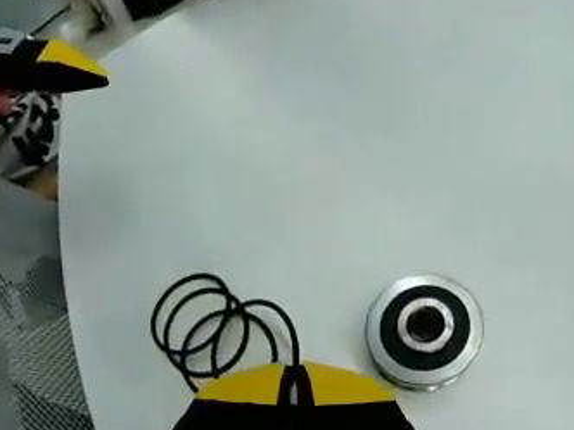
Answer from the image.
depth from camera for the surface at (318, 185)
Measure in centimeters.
About 19.1 cm
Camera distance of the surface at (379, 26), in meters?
About 0.278 m
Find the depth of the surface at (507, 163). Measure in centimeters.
About 16.4 cm
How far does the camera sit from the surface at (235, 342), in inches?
About 6.0 in
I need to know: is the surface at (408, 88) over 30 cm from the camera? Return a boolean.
False
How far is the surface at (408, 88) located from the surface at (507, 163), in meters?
About 0.086 m
